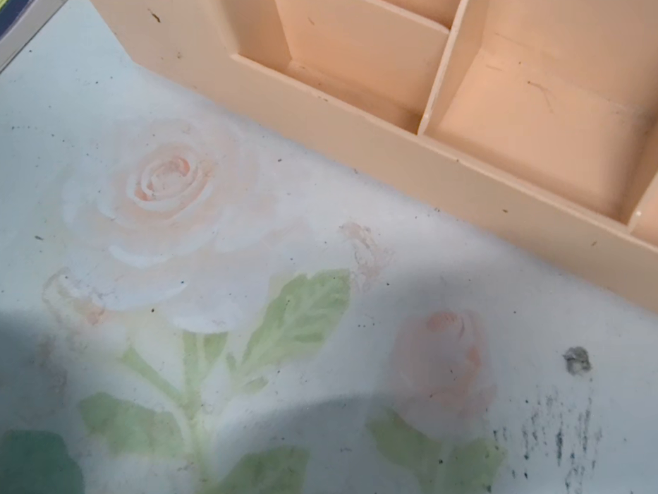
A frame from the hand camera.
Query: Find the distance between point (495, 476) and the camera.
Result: Around 17.5 centimeters.
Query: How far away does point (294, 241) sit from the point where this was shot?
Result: Around 22.0 centimeters.
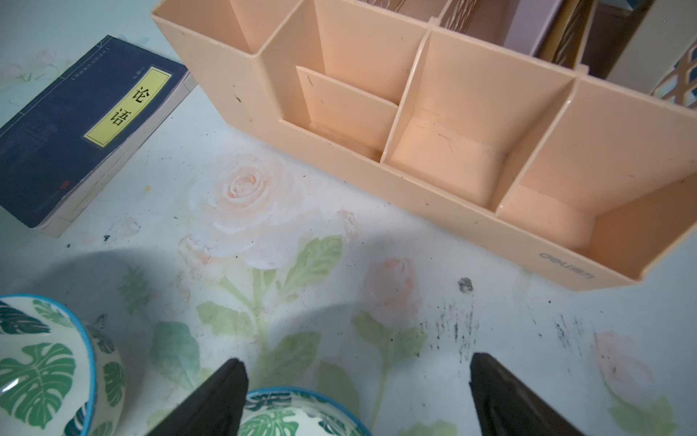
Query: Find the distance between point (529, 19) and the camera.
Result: Around 12.6 centimeters.
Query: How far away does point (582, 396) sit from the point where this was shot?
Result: Around 16.2 centimeters.
